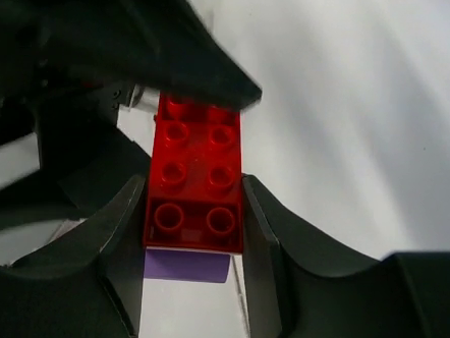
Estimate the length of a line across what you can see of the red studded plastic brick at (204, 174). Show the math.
Actual size: about 3.0 cm
Edge pixels: (151, 170), (240, 177)
Apparent size = sqrt((240 - 151)^2 + (177 - 170)^2) = 89 px
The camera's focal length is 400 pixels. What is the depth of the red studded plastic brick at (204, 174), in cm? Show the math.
Depth = focal length * actual size / apparent size = 400 * 3.0 / 89 = 13.5 cm
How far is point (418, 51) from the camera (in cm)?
33.3
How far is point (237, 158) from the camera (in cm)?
13.9
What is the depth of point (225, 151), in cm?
14.0
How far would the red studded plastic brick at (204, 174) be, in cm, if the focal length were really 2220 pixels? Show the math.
Depth = focal length * actual size / apparent size = 2220 * 3.0 / 89 = 74.8 cm
